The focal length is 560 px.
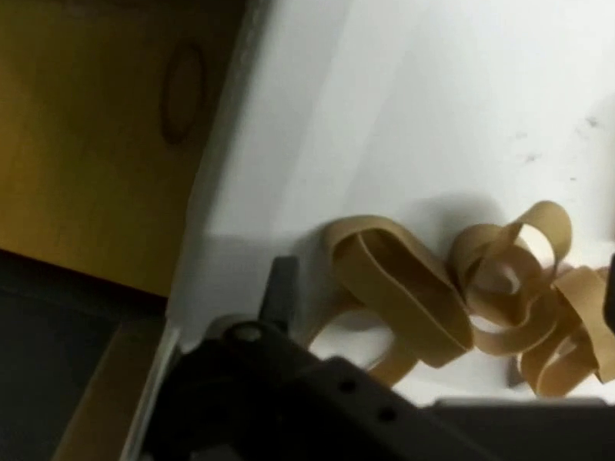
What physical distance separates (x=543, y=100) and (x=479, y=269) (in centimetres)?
5.7

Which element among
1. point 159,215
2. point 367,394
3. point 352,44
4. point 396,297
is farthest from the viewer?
point 159,215

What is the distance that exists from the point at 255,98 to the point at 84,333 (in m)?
0.267

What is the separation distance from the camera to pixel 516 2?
158 millimetres

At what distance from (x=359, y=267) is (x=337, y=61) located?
0.209 ft

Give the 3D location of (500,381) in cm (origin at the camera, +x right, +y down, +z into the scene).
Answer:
(7.3, 5.7, 21.0)

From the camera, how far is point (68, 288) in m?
0.367

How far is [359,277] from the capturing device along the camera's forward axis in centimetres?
18.1

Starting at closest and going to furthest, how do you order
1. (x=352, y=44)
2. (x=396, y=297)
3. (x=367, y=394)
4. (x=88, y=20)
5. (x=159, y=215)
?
(x=367, y=394) → (x=352, y=44) → (x=396, y=297) → (x=88, y=20) → (x=159, y=215)

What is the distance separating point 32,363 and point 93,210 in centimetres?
11.2

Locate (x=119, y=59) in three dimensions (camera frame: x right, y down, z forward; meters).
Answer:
(-0.101, -0.093, 0.312)

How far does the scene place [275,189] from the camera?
177mm

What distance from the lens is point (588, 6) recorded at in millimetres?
159

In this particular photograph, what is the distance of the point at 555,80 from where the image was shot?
0.168 metres

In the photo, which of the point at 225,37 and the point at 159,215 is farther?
the point at 159,215

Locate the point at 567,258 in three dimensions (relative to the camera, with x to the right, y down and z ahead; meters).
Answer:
(0.092, 0.010, 0.193)

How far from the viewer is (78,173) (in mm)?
336

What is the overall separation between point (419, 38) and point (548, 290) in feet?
0.300

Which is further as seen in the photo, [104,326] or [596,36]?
[104,326]

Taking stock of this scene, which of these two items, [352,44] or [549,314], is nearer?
[352,44]

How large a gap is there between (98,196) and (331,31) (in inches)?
8.93

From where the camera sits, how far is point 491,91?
6.61 inches

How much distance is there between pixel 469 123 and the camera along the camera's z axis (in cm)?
17.2
